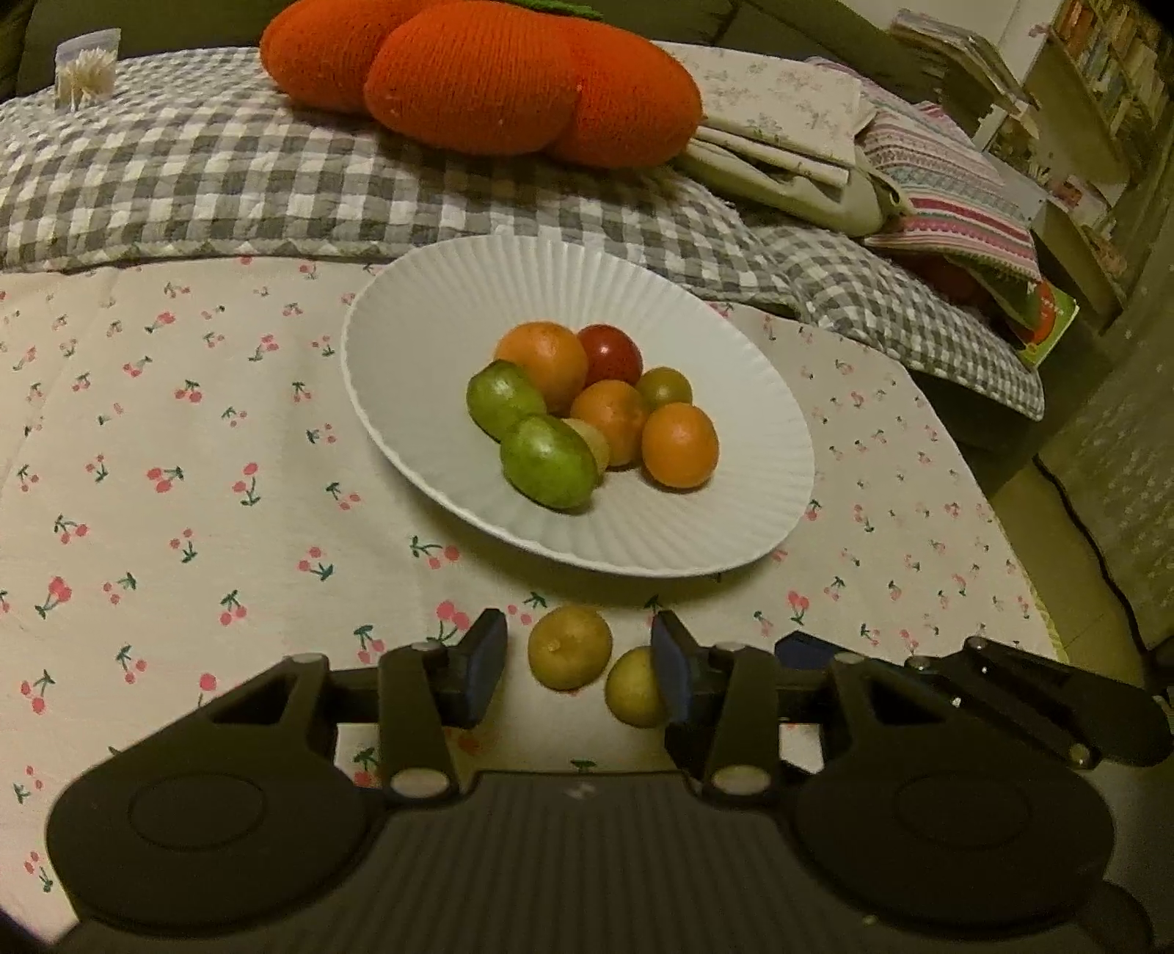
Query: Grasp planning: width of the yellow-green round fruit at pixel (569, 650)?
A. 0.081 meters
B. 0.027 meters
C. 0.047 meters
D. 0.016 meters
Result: B
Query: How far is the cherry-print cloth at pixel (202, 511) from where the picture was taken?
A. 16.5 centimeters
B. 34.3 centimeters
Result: A
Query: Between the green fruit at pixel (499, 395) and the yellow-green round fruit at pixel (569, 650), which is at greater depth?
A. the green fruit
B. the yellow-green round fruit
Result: A
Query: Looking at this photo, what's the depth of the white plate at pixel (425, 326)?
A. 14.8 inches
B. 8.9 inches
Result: B
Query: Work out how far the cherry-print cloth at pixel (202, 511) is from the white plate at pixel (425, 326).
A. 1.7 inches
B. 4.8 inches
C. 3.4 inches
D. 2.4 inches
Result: B
